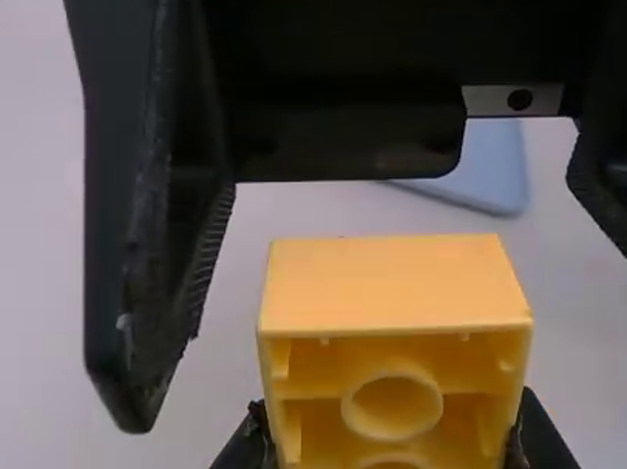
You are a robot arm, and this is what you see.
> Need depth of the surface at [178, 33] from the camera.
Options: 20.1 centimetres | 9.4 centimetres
9.4 centimetres
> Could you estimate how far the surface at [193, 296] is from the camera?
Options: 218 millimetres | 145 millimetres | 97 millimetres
97 millimetres
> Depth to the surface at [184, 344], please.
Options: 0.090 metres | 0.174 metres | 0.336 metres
0.090 metres
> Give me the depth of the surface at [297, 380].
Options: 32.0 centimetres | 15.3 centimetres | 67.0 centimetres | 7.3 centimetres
7.3 centimetres
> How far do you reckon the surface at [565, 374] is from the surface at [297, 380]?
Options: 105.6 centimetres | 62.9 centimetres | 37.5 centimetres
37.5 centimetres
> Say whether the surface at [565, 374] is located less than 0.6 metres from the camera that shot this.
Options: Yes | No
Yes
